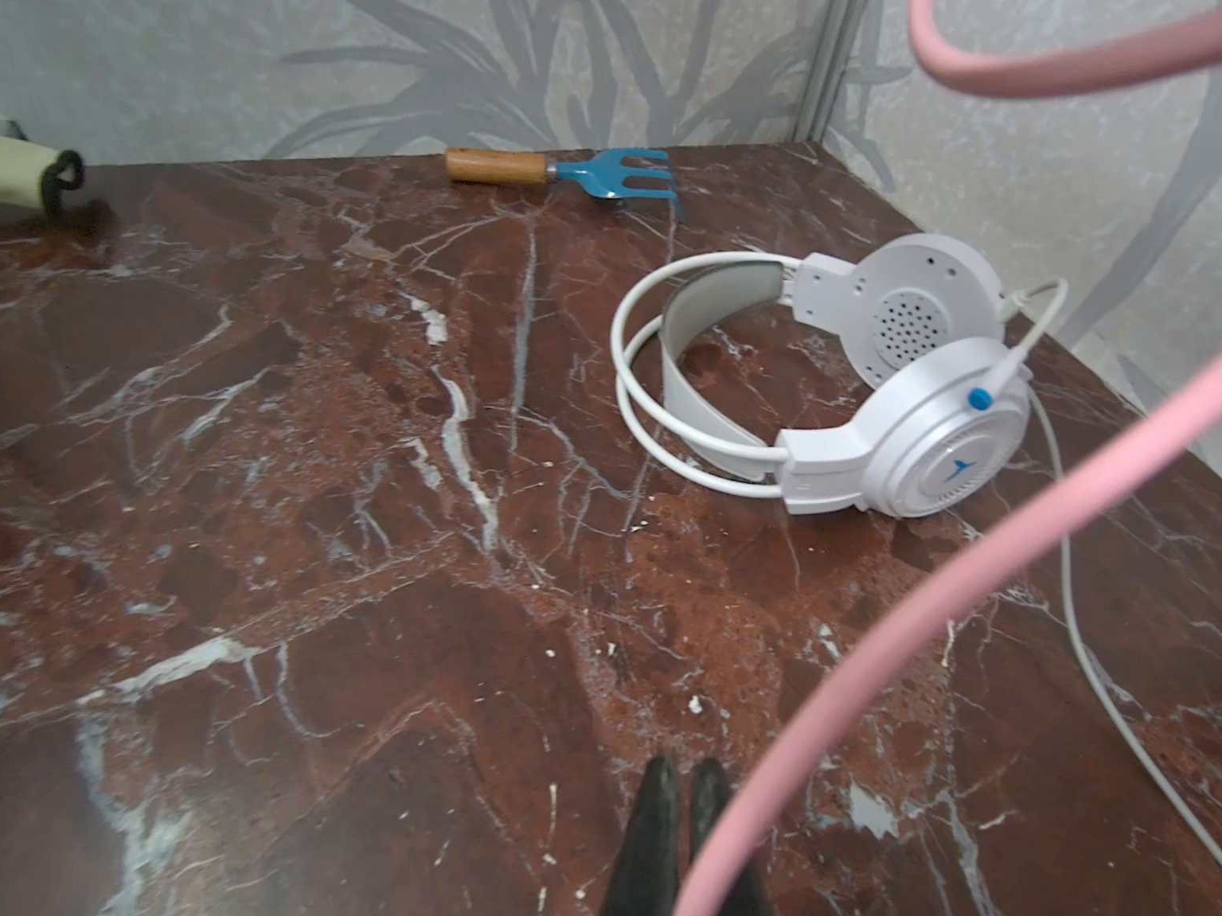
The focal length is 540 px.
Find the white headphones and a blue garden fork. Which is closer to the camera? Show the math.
White headphones: at (916, 313), depth ≈ 32.1 cm
Blue garden fork: at (603, 174), depth ≈ 45.7 cm
Comparison: 32.1 < 45.7
Answer: white headphones
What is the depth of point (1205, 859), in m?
0.22
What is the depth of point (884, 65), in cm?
58.0
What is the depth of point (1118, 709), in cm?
25.8
